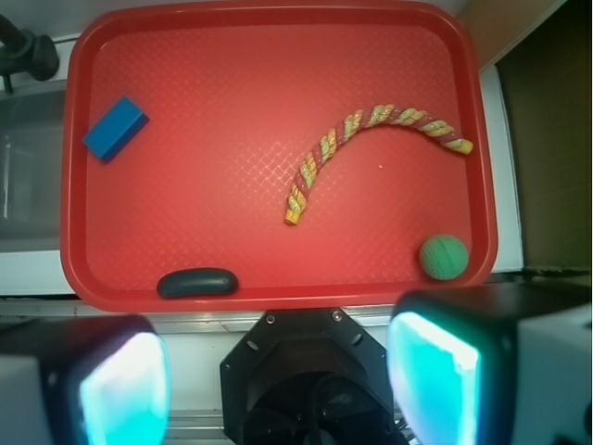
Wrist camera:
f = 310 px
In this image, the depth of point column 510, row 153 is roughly 0.333 meters.
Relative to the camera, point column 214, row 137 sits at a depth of 0.323 meters.
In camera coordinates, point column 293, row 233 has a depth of 0.316 meters.
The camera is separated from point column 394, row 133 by 0.324 meters.
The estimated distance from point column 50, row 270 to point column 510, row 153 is 0.542 meters.
